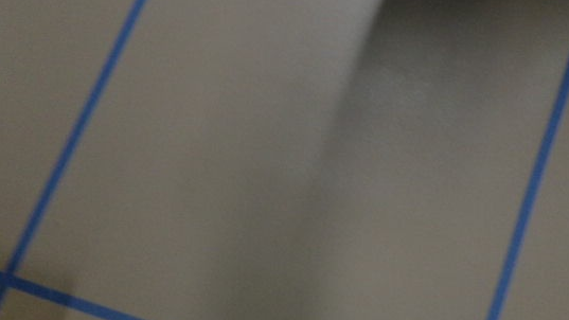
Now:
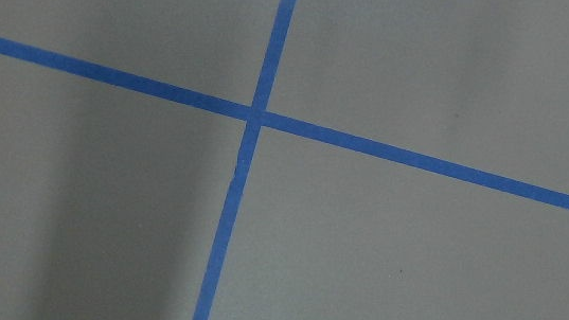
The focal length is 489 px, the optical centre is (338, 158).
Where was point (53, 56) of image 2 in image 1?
out of view
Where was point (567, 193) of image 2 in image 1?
out of view
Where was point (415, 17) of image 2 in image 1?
out of view
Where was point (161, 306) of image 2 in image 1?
out of view
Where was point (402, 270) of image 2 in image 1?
out of view
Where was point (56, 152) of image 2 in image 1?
out of view
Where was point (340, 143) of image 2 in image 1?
out of view
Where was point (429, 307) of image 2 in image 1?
out of view
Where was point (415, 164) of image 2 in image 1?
out of view
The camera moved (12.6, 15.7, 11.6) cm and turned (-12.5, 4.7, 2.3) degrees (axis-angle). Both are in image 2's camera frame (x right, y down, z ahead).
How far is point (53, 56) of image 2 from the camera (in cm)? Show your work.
In image 1: out of view, so can't triangulate
Estimated depth ≈ 31.5 cm
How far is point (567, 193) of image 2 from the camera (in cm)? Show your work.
In image 1: out of view, so can't triangulate
Estimated depth ≈ 36.0 cm
